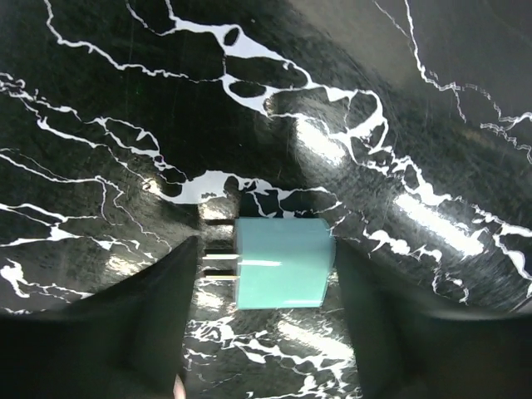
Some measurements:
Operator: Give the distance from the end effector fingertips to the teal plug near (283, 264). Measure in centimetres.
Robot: 1.3 centimetres
